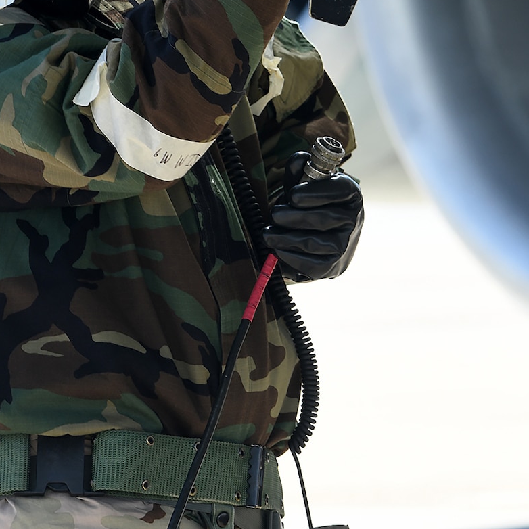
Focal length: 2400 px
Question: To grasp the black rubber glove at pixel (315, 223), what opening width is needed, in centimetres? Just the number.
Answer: 10.6

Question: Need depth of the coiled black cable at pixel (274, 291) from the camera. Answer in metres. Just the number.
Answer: 2.095

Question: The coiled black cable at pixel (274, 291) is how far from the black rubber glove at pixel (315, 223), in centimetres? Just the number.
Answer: 7.7

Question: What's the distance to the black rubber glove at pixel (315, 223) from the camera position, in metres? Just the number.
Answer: 2.066

